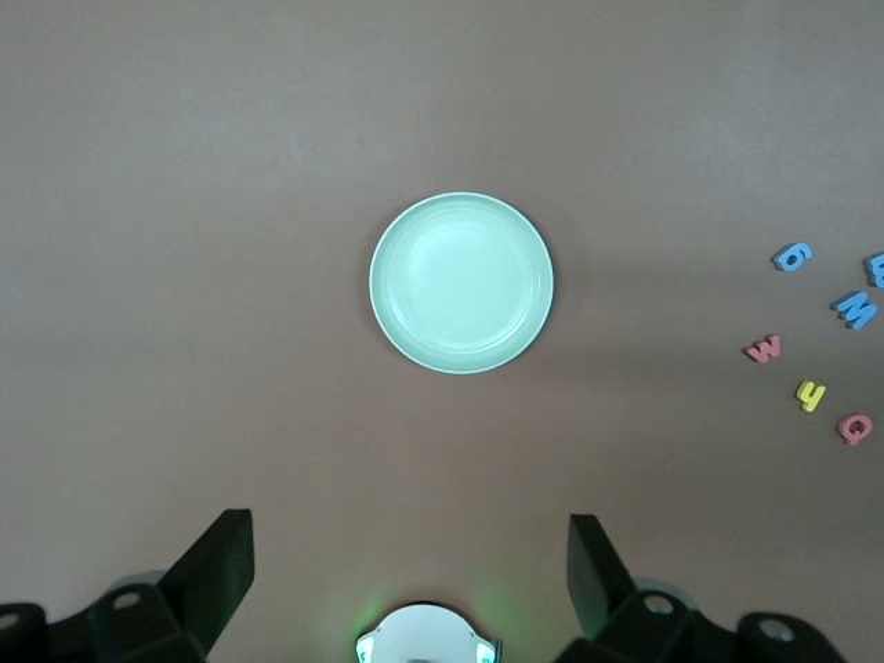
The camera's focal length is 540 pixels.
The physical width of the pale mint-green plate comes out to 19.9 cm.
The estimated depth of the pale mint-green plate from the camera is 59.7 cm.
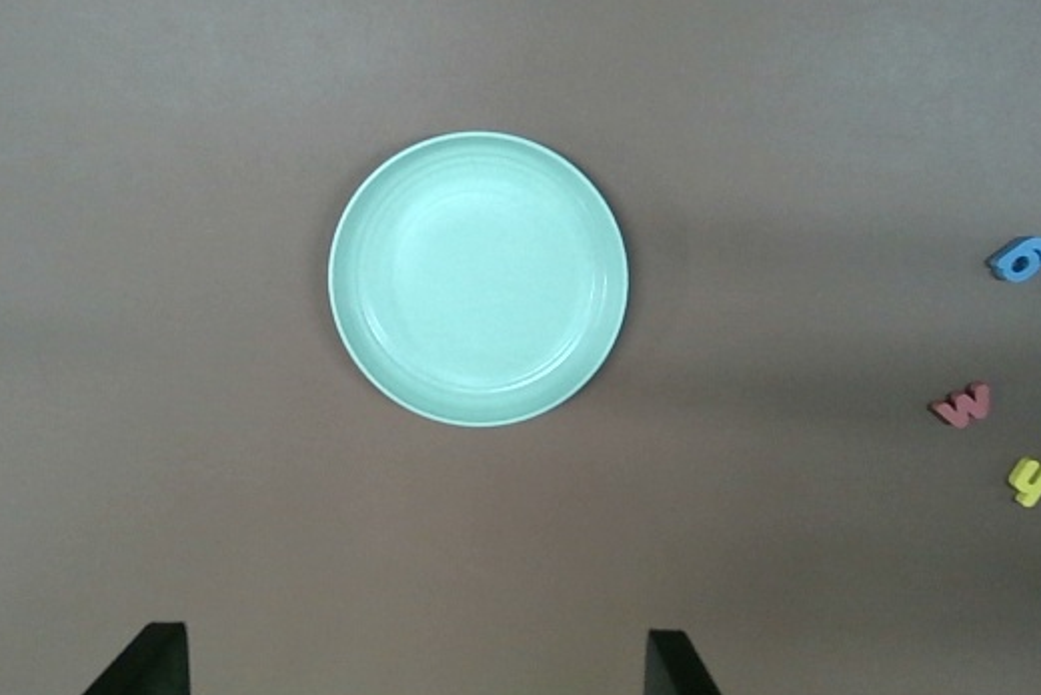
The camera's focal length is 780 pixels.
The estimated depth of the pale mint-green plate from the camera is 53.3 cm.
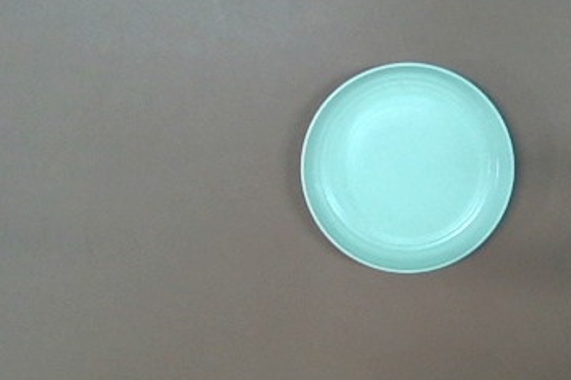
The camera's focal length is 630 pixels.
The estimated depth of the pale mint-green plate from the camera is 60.6 cm.
